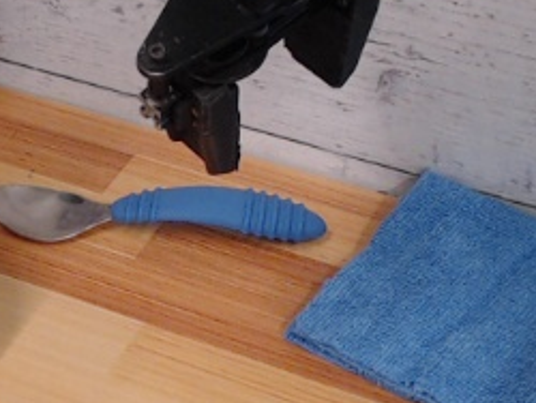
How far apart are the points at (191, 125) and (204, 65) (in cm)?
2.2
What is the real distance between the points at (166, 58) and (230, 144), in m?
0.05
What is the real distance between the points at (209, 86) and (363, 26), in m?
0.07
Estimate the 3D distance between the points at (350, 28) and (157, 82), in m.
0.08
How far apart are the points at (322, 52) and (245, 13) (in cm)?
6.9
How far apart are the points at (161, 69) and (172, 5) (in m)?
0.02
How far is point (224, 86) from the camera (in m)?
0.40
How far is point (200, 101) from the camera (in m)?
0.40
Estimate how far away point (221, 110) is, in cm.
40.4
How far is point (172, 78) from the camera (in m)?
0.40
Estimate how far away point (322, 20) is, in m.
0.44
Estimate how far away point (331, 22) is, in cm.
43.7
